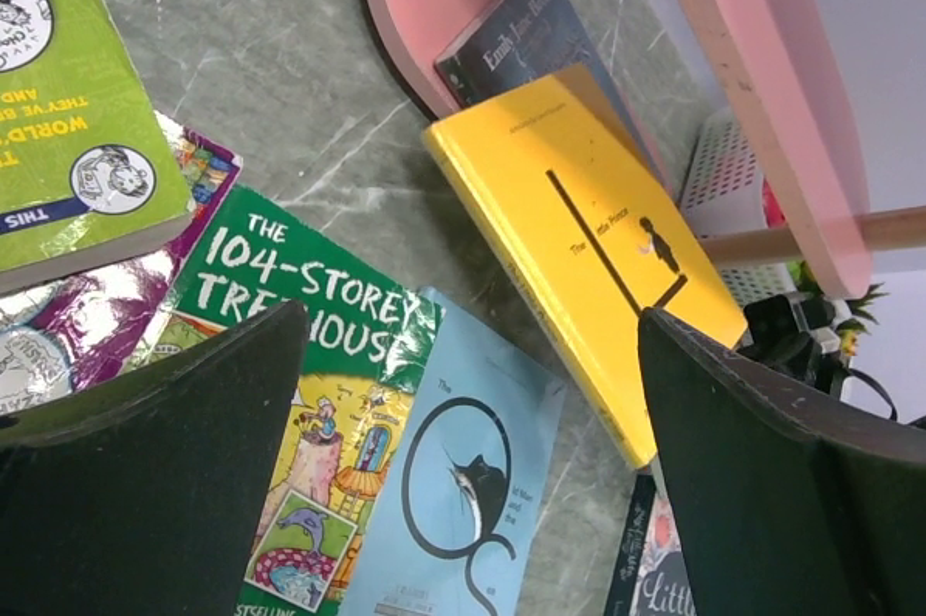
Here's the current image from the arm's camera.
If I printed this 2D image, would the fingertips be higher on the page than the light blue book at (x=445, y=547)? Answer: Yes.
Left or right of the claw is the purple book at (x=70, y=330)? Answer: Hmm, left.
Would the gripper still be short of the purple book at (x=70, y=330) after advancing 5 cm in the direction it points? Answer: no
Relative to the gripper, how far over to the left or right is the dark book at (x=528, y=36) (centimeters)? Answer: 2.6 cm to the right, roughly.
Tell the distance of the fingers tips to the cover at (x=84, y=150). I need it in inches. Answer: Distance is 5.3 in.
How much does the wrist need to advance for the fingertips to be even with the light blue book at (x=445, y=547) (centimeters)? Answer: Around 0.6 cm to go.
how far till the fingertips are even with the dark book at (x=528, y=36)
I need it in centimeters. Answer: Roughly 29.0 cm ahead of the tips.
